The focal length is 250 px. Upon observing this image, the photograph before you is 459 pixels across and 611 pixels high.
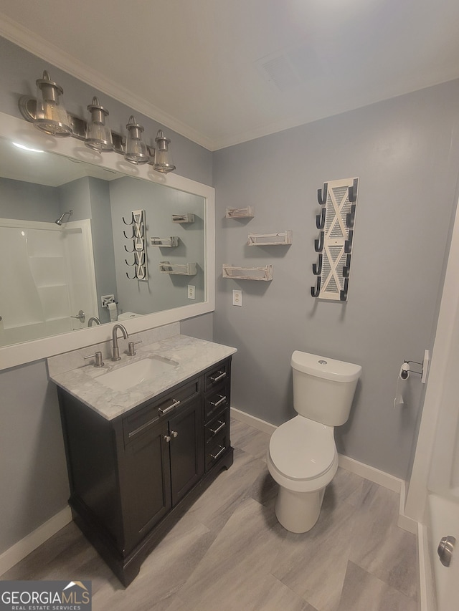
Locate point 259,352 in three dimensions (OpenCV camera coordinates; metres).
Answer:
(0.27, 0.41, 2.21)

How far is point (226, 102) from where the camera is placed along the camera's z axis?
1588 millimetres

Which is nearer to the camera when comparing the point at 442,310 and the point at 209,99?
the point at 442,310

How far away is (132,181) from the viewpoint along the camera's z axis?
1.69 metres

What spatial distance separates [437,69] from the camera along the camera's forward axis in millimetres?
1285

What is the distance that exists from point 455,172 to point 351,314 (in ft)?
3.04

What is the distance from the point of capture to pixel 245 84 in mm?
1428

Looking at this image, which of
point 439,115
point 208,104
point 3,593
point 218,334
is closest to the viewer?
point 3,593

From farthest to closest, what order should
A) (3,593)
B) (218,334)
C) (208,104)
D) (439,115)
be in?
(218,334), (208,104), (439,115), (3,593)

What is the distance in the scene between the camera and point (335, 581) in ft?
4.05

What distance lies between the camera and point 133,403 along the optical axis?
1.11 meters

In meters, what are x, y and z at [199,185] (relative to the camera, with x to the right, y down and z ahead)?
(-0.25, -0.99, 2.09)

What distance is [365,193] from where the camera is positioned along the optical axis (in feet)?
5.17

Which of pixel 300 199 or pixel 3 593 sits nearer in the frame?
pixel 3 593

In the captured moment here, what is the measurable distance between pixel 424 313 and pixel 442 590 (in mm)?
1204

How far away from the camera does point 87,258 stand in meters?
1.61

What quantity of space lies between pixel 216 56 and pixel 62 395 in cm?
189

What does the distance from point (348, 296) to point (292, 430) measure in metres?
0.97

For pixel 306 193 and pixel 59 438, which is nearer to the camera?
pixel 59 438

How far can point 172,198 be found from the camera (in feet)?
6.55

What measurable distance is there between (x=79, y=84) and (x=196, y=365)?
5.34ft

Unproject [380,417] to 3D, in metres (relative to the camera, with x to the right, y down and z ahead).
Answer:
(1.03, 0.77, 1.72)

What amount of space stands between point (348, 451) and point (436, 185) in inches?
71.9
